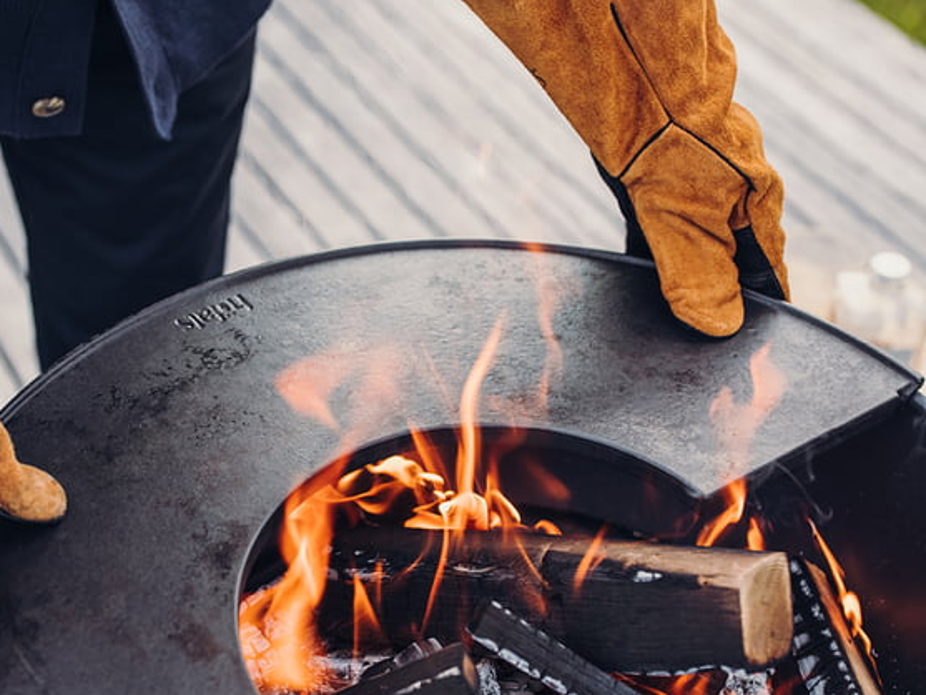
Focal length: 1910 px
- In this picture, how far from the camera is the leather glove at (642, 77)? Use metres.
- 1.27 metres
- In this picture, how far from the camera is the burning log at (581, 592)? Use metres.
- 1.24 metres
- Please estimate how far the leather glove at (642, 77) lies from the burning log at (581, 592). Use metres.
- 0.34 metres
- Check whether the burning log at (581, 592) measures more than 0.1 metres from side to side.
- no
